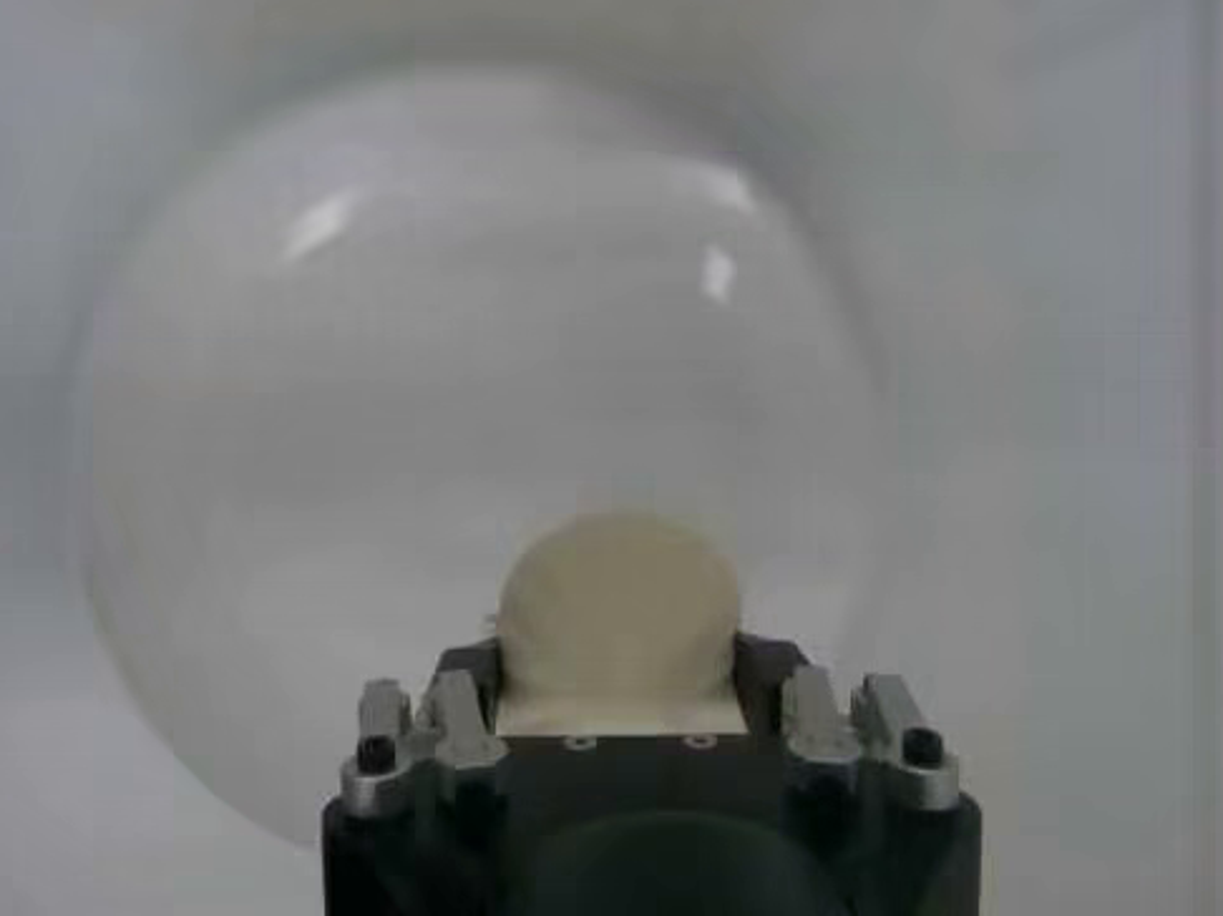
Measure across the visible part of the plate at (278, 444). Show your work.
Physical size ≈ 30.4 cm
Edges: (95, 542), (827, 297)
Apparent size = √((827 - 95)² + (542 - 297)²) = 772 px
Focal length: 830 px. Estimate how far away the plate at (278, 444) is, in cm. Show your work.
Depth = focal length · physical size / apparent size = 830 · 30.4 / 772 = 32.7 cm
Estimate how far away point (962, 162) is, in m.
0.38
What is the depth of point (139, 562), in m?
0.31
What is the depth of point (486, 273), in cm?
33.3
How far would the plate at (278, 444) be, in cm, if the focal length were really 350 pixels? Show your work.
Depth = focal length · physical size / apparent size = 350 · 30.4 / 772 = 13.8 cm
